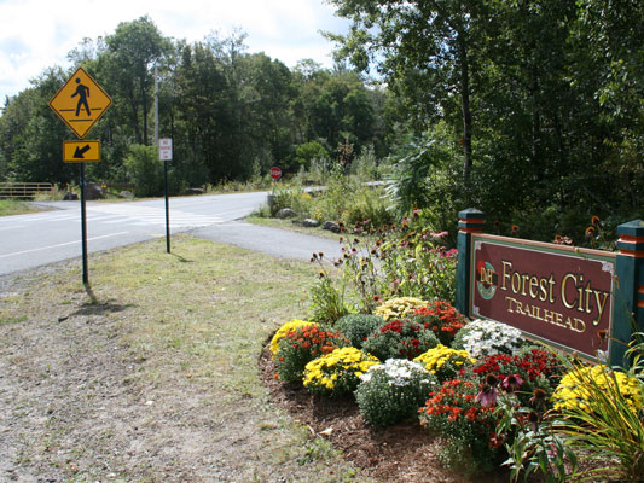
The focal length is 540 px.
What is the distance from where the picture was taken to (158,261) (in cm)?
1036

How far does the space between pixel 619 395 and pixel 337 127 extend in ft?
217

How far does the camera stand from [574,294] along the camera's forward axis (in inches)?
143

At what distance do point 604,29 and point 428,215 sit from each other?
15.5 feet

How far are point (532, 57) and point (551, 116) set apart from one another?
1.48m

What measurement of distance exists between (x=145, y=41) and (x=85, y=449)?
177 ft

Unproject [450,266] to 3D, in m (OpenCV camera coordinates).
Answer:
(1.36, 0.26, 5.65)

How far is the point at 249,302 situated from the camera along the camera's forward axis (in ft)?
23.4

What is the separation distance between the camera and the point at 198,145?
52333 mm

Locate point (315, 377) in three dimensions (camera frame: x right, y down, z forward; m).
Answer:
(-0.04, 1.01, 3.98)

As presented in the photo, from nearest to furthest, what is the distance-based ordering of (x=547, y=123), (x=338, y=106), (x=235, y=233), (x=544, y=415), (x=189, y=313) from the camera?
(x=544, y=415) → (x=189, y=313) → (x=547, y=123) → (x=235, y=233) → (x=338, y=106)

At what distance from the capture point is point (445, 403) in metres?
3.05

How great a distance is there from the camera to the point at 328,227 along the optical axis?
16.1m

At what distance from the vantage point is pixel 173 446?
350 centimetres

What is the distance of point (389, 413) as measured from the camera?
11.2 ft

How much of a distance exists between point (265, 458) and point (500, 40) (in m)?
11.1

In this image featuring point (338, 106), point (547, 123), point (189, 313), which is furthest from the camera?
point (338, 106)

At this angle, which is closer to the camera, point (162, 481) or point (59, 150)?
point (162, 481)

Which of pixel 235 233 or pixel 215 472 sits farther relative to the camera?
pixel 235 233

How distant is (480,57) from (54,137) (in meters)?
47.7

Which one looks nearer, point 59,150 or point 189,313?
point 189,313

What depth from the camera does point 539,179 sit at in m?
12.4

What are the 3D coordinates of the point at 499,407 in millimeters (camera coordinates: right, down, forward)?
(915, 856, 2739)
